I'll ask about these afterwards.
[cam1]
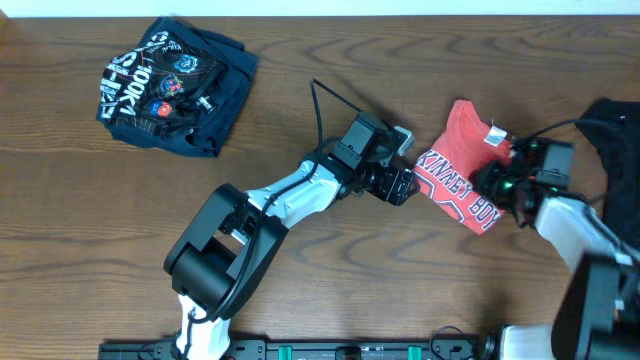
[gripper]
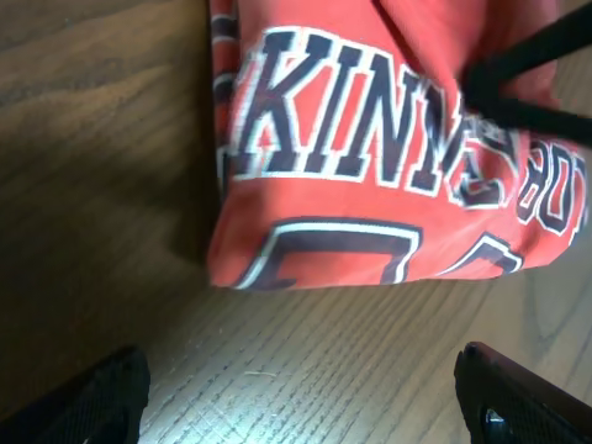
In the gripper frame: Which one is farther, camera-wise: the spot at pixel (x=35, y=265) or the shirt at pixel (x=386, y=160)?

The shirt at pixel (x=386, y=160)

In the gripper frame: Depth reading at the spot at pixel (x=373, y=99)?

13.5 cm

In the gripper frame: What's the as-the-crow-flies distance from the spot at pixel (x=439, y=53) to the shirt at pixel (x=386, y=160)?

5.4 cm

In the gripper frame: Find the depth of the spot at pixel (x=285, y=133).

11.9 cm

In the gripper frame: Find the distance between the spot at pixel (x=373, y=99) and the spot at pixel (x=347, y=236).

4.8 cm

